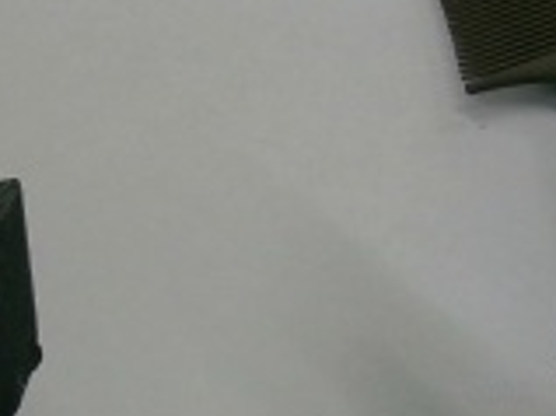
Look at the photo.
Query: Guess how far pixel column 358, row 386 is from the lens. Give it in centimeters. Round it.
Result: Looks like 16 centimeters.
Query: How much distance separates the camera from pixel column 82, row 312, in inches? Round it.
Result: That's 7 inches.
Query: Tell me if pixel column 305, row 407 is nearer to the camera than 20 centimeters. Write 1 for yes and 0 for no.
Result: 1
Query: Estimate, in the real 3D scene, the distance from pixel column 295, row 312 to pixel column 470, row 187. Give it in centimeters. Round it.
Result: roughly 5 centimeters
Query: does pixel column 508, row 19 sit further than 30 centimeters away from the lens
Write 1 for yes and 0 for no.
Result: 0
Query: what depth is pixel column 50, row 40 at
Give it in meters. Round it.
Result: The camera is 0.26 meters from pixel column 50, row 40.
